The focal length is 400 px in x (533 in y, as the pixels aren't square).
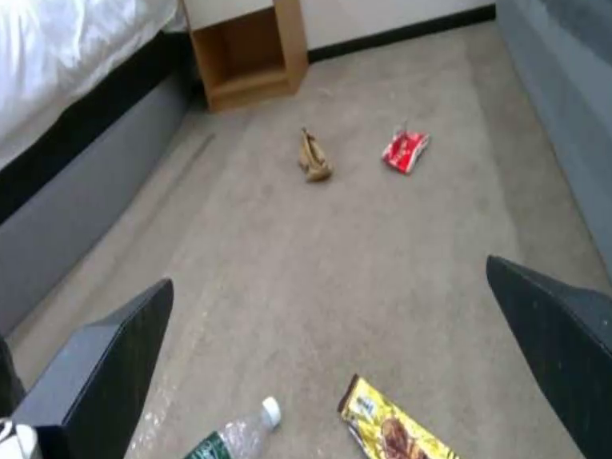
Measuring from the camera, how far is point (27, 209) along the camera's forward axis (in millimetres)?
980

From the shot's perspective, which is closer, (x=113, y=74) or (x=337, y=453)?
(x=337, y=453)

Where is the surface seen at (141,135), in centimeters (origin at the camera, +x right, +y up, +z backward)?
(-59.3, 25.3, -140.7)

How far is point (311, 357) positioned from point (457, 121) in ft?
2.401

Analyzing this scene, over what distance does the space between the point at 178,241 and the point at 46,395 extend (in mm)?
1017

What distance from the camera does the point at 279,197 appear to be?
1076 millimetres

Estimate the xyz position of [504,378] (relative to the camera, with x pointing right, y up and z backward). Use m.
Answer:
(0.280, -0.158, -0.557)

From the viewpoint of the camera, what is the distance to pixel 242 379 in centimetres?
67.4

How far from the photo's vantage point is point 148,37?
1398 mm

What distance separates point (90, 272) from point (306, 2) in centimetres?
127.8

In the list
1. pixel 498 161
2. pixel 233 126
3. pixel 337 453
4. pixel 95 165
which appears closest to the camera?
pixel 337 453

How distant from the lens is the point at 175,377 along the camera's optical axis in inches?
28.02

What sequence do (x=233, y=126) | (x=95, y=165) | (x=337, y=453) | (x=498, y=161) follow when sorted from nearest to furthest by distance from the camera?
1. (x=337, y=453)
2. (x=498, y=161)
3. (x=95, y=165)
4. (x=233, y=126)

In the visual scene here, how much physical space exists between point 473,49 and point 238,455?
4.550 feet

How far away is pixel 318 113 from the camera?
144.4 centimetres

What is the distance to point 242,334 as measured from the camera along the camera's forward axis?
0.748 meters

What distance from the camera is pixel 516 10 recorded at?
1.038 meters

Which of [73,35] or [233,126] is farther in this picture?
[233,126]

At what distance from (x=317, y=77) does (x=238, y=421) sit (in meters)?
1.378

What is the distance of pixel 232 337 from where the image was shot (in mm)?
747

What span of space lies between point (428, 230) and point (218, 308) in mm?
453

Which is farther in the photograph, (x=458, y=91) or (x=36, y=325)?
(x=458, y=91)

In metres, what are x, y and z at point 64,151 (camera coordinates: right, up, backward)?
(-0.687, 0.166, -1.106)
